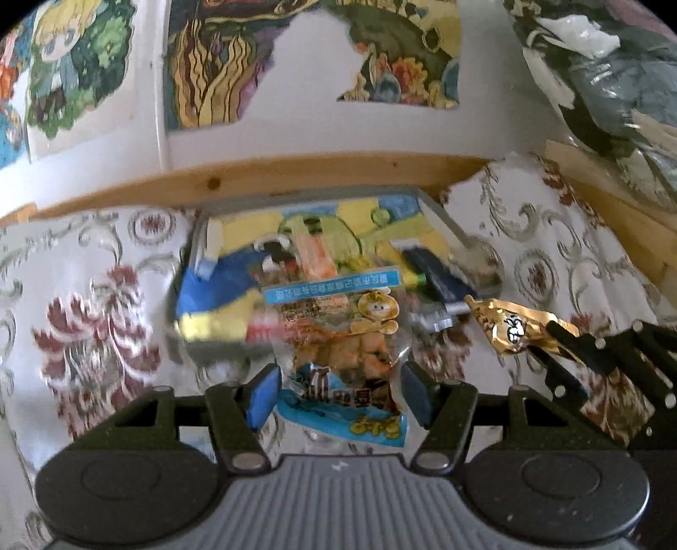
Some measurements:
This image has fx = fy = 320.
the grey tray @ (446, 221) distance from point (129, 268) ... 42.4 centimetres
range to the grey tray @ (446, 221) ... 43.3 centimetres
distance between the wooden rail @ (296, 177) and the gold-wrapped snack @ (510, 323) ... 37.4 centimetres
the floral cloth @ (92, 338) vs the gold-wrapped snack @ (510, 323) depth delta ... 6.1 centimetres
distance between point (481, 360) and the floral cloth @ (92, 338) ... 40.6 centimetres
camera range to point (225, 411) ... 8.0 centimetres
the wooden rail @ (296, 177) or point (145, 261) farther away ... the wooden rail @ (296, 177)
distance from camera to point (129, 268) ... 29.8 centimetres
